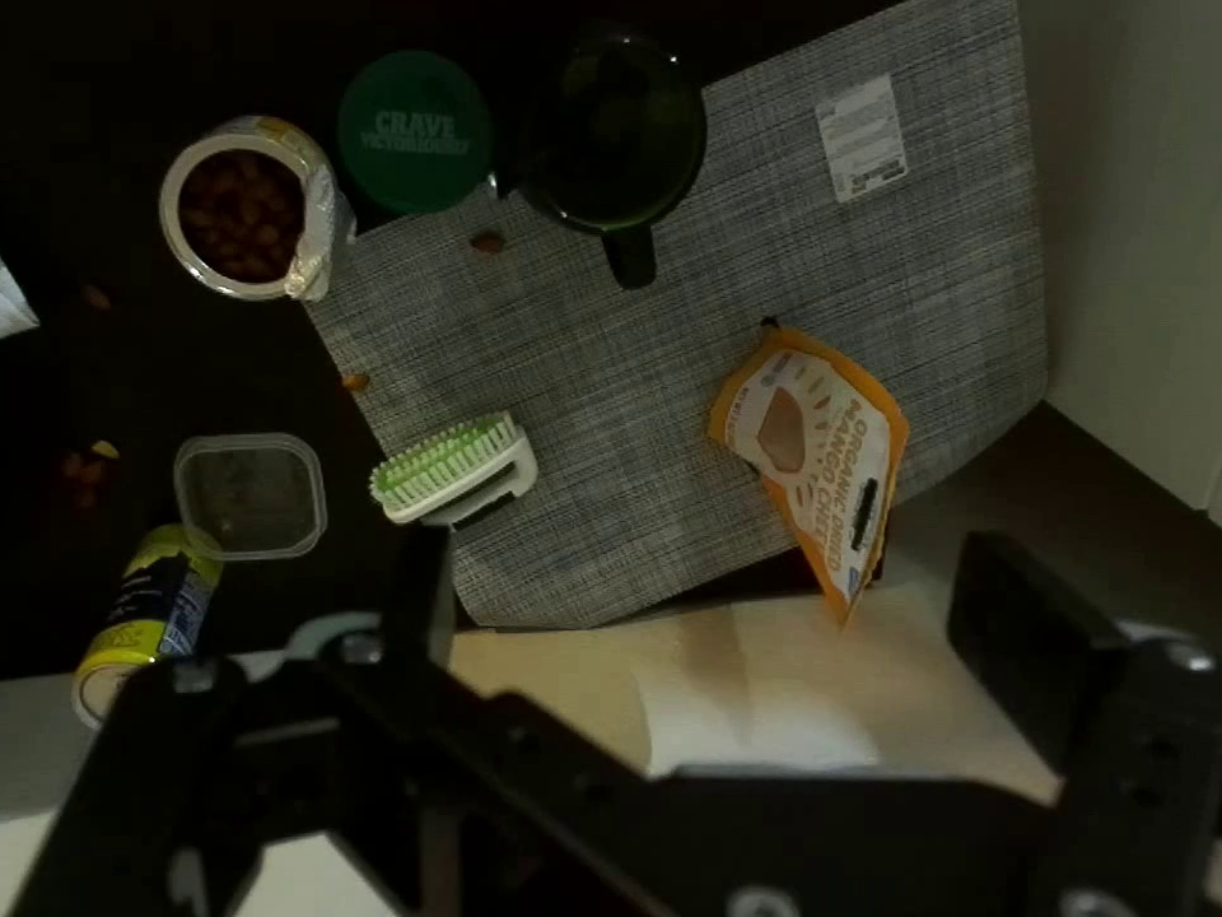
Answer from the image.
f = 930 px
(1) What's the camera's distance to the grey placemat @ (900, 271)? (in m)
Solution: About 0.588 metres.
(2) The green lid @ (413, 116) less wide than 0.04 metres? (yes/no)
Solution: No.
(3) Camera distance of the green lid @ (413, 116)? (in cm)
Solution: About 51.4 centimetres.
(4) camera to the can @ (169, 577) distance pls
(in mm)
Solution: About 574 millimetres.
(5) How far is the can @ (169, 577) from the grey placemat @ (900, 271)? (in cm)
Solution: About 49.3 centimetres.
